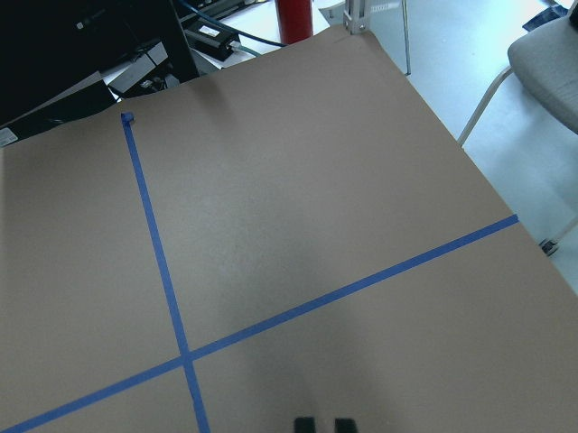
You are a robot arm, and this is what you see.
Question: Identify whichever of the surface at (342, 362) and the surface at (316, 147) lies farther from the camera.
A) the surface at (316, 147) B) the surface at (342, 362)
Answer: A

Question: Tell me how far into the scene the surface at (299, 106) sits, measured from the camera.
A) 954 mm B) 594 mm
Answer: B

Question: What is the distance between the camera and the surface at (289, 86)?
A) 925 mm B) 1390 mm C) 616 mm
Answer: C

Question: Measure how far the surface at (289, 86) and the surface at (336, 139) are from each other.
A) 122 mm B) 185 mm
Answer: A

